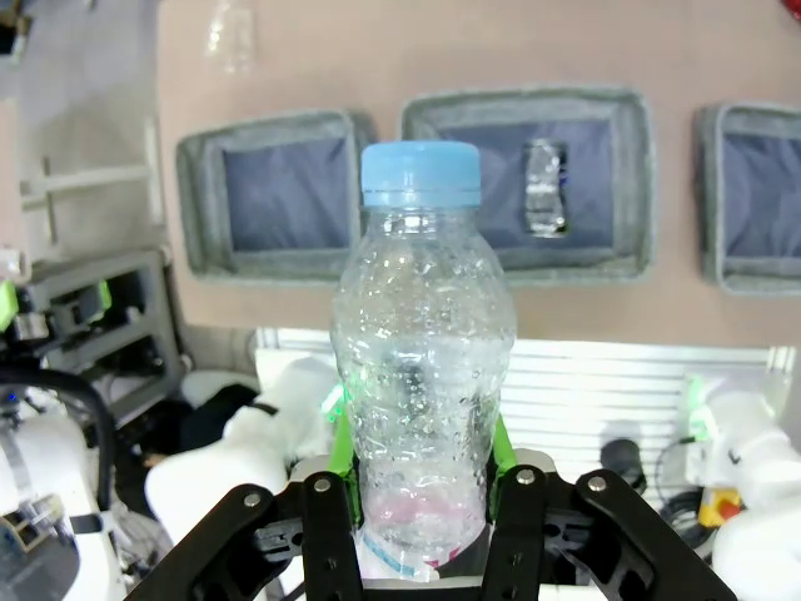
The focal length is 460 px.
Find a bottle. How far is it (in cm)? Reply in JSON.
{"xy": [423, 309], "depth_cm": 9.8}
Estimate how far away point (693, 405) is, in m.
0.689
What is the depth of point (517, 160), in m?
0.537
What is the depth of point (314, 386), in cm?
82.9
